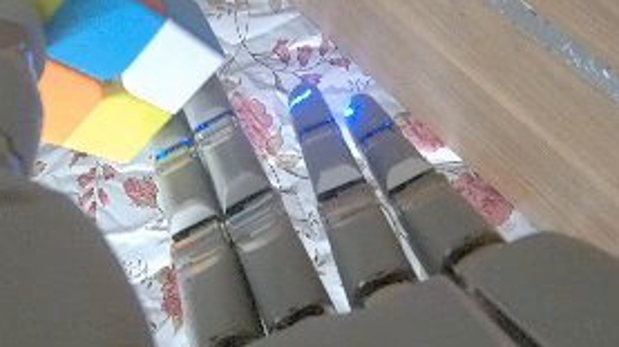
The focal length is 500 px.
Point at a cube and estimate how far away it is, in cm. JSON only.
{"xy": [182, 54], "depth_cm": 12.9}
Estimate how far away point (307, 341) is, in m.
0.07
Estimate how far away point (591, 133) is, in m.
0.28
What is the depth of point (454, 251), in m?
0.10
